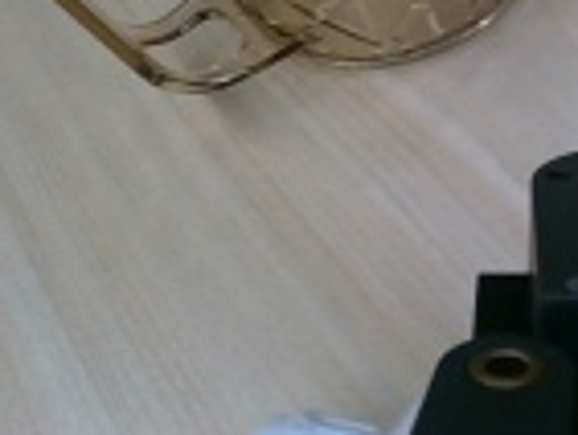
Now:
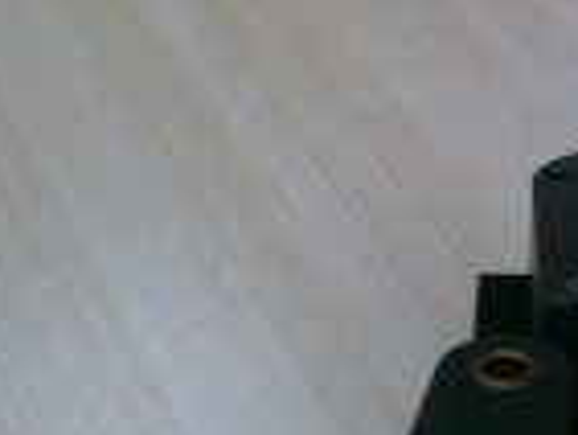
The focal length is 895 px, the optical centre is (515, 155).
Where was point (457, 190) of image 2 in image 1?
out of view
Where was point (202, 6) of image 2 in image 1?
[85, 362]
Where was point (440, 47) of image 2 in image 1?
[334, 423]
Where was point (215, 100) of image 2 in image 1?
out of view
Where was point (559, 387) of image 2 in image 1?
on the gripper
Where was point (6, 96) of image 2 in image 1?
out of view
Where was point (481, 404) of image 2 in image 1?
on the gripper
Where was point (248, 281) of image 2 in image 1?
out of view
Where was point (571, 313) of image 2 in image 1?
on the gripper
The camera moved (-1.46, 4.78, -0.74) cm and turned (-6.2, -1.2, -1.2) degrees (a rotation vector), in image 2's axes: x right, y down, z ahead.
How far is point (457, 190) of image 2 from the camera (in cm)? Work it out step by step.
Same point in image 1: out of view, so can't triangulate
Estimated depth ≈ 14.9 cm
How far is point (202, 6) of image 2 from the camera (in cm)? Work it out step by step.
Same point in image 1: (85, 362)
Lens distortion: small
Corrected for the turn = (85, 362) rotated by (6.2, 1.2, 1.2) degrees = (112, 252)
Disparity in y = 252 - 6 = 246 px
Pixels from centre = 252 - 155 = 97 px
Depth = (focal length * move down - pixels from centre * move ahead) / disparity = (895 * 4.78 - 97 * (-0.74)) / 246 = (4278.1 - (-71.78)) / 246 = 4349.88 / 246 = 17.7 cm
